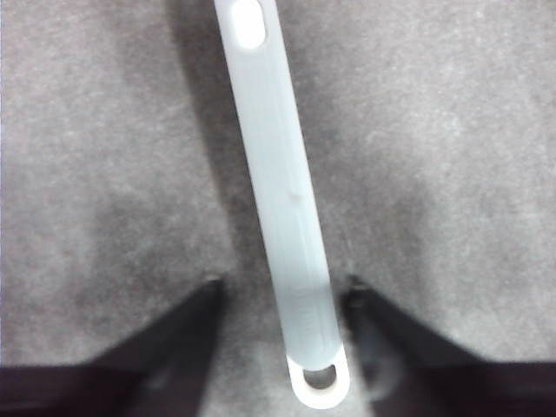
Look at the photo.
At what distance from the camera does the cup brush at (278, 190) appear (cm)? 12.2 cm.
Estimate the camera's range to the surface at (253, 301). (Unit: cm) 13.6 cm.
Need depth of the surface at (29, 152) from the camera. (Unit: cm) 13.6 cm.
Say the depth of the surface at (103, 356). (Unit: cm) 8.3 cm.
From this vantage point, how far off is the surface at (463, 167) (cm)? 14.4 cm.
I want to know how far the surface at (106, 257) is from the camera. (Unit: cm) 13.5 cm.
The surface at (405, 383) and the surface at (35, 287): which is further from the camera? The surface at (35, 287).
